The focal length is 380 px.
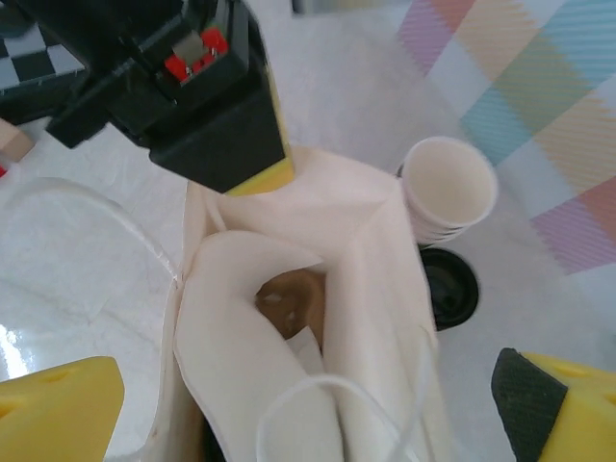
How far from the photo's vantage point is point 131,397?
375 mm

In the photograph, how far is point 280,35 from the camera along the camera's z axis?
56.2 centimetres

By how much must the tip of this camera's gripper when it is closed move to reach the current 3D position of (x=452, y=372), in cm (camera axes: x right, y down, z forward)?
(17.2, 12.7, 34.3)

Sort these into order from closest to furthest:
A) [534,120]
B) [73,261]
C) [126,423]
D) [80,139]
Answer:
[80,139]
[126,423]
[73,261]
[534,120]

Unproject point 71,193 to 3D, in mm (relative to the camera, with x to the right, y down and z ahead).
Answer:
(-268, -44, 434)

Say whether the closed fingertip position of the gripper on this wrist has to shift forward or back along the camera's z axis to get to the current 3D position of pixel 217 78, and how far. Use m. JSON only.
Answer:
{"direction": "forward", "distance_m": 0.025}

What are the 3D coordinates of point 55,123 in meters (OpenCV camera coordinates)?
(-0.078, -0.034, 0.118)

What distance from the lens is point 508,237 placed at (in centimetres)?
50.7

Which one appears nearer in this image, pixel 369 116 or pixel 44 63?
pixel 44 63

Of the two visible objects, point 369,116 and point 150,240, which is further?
point 369,116

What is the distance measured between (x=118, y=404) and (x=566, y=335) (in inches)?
21.35

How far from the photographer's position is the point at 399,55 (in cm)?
58.6

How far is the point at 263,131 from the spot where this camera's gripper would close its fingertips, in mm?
100

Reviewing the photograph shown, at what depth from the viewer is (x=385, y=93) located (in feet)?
1.824

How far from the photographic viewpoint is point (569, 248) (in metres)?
0.486

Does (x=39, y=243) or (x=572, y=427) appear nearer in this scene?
(x=572, y=427)

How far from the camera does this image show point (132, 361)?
387mm

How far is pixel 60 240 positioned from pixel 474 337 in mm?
492

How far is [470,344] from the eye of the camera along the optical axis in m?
0.450

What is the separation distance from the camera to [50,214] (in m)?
0.423

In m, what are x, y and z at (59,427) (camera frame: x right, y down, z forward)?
(-0.046, 0.037, 0.071)

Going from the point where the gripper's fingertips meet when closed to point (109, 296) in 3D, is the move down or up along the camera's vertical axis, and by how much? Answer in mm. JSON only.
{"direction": "down", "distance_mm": 34}

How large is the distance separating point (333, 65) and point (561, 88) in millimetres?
294

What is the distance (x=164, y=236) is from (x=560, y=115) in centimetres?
47.4

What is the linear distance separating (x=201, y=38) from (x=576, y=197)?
49.4 centimetres

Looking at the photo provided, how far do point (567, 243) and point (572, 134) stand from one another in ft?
0.478

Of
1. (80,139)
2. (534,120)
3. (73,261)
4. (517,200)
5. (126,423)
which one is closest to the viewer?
(80,139)
